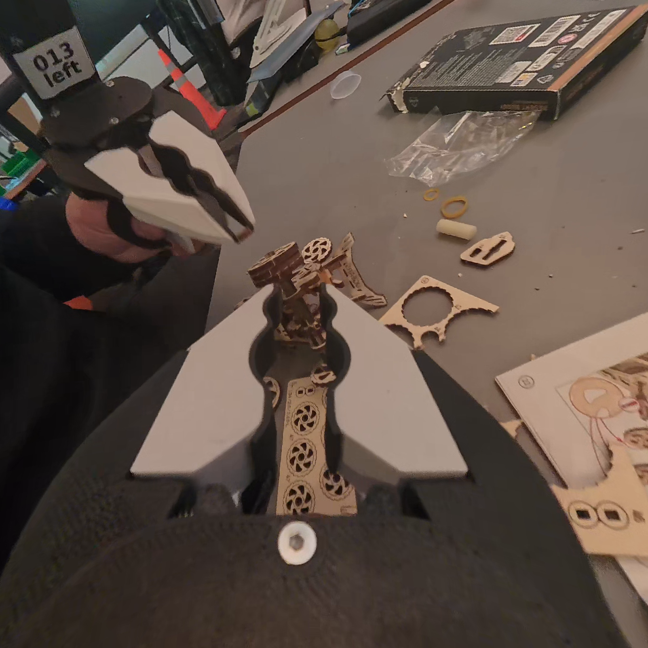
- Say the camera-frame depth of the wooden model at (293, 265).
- 17.9 centimetres
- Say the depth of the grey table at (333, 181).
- 36.0 centimetres
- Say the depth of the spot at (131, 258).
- 27.1 centimetres
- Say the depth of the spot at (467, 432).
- 7.4 centimetres
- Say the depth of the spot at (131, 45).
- 323.7 centimetres
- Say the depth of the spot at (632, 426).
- 14.3 centimetres
